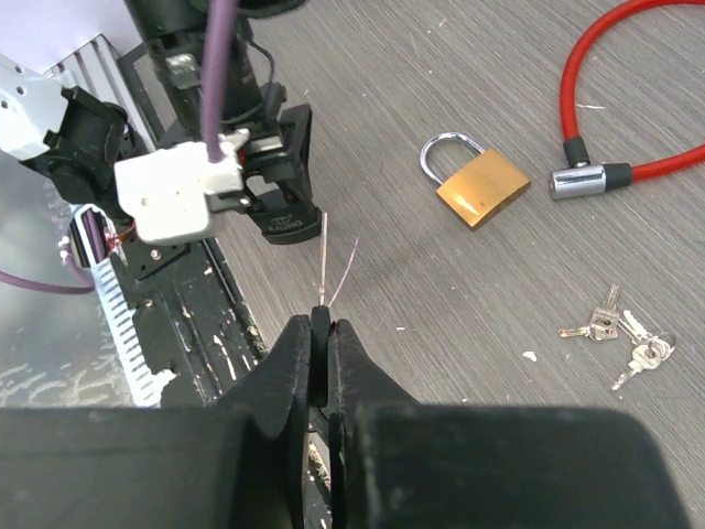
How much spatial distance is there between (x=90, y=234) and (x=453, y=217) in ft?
1.348

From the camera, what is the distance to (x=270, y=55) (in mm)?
574

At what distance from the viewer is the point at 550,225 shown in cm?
42.1

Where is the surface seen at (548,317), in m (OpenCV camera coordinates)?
(0.158, 0.044, 0.394)

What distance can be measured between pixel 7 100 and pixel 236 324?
26.4 cm

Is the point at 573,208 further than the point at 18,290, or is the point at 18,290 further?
the point at 18,290

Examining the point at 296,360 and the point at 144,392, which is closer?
the point at 296,360

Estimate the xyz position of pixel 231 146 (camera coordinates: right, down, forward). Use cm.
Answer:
(-6.8, -6.6, 26.4)

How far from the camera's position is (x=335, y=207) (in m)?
0.478

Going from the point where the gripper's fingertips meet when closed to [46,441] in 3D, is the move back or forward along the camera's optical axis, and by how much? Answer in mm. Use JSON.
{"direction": "back", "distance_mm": 117}

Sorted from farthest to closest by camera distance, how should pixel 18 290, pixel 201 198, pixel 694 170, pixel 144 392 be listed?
pixel 18 290 → pixel 144 392 → pixel 694 170 → pixel 201 198

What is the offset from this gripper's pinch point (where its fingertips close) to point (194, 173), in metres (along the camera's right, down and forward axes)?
(-0.070, -0.066, 0.091)

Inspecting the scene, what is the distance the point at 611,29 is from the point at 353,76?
0.259m

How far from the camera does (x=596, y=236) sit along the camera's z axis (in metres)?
0.409

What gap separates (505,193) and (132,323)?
38.4 cm

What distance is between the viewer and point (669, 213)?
401mm

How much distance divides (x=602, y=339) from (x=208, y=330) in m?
0.345

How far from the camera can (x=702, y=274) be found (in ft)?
1.243

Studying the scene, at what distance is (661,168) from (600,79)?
0.111 meters

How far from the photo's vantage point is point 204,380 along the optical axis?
44.2 cm

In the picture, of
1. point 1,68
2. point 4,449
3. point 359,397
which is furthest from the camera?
point 1,68

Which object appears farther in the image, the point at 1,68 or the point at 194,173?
the point at 1,68

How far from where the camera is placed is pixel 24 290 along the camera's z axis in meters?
0.534

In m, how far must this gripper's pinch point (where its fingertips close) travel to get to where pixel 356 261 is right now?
0.304

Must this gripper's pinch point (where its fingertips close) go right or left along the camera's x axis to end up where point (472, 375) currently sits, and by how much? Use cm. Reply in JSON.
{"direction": "right", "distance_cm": 10.7}

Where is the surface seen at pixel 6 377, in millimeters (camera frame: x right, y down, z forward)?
(-378, 123, 494)

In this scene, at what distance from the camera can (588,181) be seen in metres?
0.404
